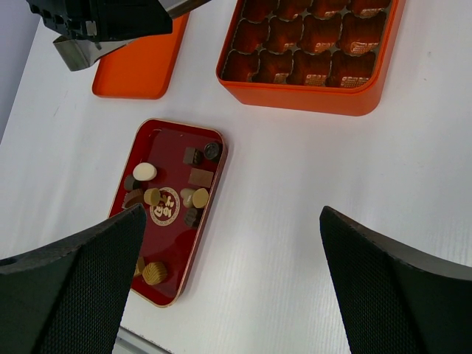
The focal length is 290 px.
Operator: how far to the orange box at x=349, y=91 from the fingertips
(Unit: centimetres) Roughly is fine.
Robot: 19 cm.
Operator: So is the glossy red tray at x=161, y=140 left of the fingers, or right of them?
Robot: Left.
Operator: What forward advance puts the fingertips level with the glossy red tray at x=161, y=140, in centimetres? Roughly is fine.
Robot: 24 cm.
